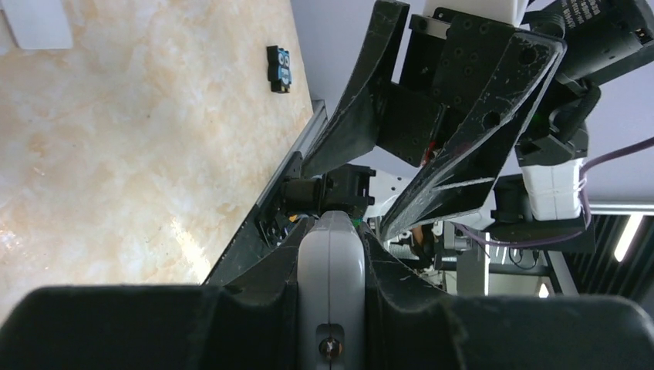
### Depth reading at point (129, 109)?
11.1 inches

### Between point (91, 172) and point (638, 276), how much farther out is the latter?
102.7 inches

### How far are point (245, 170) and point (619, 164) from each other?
31.2 inches

